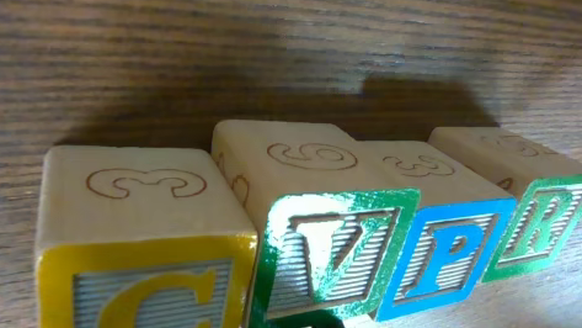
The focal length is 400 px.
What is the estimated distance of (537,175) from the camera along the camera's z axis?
0.089 metres

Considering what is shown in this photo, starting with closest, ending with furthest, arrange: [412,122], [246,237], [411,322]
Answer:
[246,237], [412,122], [411,322]

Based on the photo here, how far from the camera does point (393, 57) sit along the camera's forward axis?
0.094 m

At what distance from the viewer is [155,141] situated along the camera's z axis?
7.8 centimetres

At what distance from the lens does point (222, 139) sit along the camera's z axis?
3.04 inches

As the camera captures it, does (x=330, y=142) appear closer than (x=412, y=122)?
Yes

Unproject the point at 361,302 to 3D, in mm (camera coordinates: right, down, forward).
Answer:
(14, 28, 80)

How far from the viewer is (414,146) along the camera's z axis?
101mm

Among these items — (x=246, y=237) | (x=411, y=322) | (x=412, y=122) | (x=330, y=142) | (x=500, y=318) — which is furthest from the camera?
(x=500, y=318)

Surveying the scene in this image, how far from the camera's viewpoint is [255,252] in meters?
0.062

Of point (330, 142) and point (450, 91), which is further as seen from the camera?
point (450, 91)

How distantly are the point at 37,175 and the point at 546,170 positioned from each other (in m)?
0.108

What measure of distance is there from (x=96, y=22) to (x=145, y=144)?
0.023 metres

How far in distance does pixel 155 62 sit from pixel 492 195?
7.2 cm

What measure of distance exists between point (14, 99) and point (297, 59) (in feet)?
0.168

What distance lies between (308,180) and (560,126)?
0.114m

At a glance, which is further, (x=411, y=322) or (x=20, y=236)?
(x=411, y=322)

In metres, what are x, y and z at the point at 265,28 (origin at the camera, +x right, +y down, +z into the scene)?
(-0.005, -0.026, 0.078)

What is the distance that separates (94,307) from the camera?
0.054m

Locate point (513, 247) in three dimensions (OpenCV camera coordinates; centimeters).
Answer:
(5.5, 2.0, 9.7)

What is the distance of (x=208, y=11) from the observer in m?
0.072

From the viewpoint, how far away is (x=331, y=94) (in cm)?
9.1

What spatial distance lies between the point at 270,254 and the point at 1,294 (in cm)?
5.8
